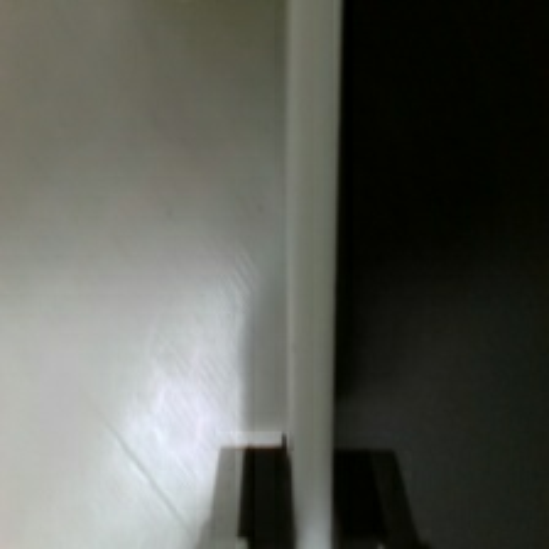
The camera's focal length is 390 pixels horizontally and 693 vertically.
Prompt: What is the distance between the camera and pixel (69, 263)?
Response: 0.102 m

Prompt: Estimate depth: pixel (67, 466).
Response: 0.112 m

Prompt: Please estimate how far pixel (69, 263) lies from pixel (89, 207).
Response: 0.011 m

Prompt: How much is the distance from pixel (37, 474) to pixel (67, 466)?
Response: 0.009 m

